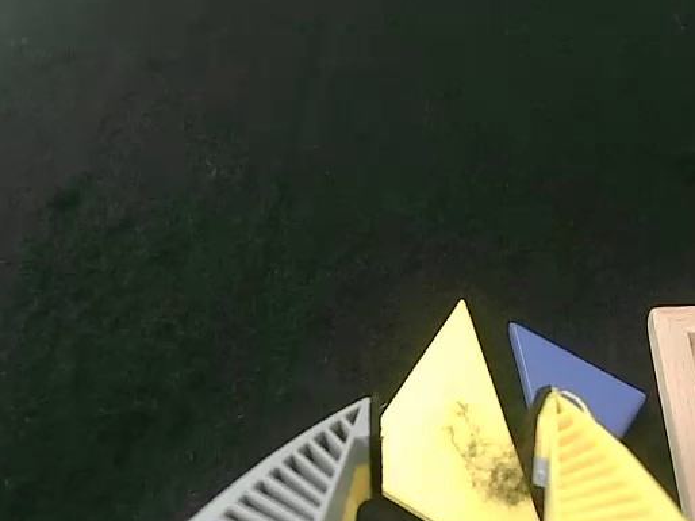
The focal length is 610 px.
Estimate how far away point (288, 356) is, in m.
0.21
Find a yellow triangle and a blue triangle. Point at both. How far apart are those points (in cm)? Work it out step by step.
Yellow triangle: at (450, 459), depth ≈ 17.4 cm
Blue triangle: at (546, 364), depth ≈ 18.3 cm
Difference in the image plane ≈ 3.9 cm
Depth difference = 18.3 − 17.4 = 0.9 cm
Total distance = √(difference in the image plane² + depth difference²) = √(3.9² + 0.9²) = 4.0 cm
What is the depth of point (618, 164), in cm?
24.2
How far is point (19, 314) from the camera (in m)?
0.23
